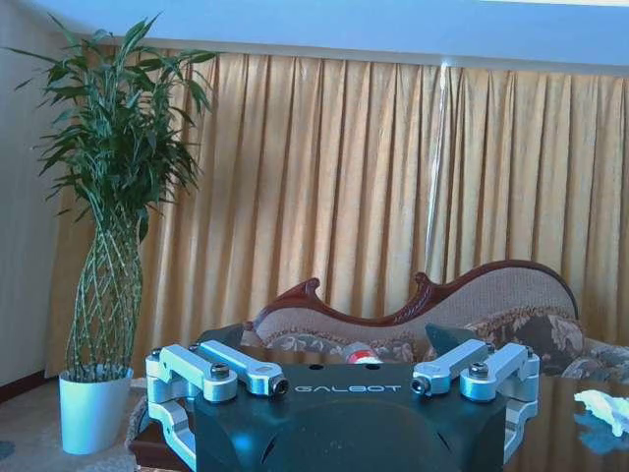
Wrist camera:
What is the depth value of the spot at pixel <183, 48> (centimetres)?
258.7 centimetres
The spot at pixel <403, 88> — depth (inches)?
101.7 inches
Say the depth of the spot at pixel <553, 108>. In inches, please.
101.2 inches
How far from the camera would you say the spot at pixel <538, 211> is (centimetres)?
256.3 centimetres
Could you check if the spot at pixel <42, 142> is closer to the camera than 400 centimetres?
yes
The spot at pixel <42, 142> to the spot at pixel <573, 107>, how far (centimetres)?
345.5 centimetres
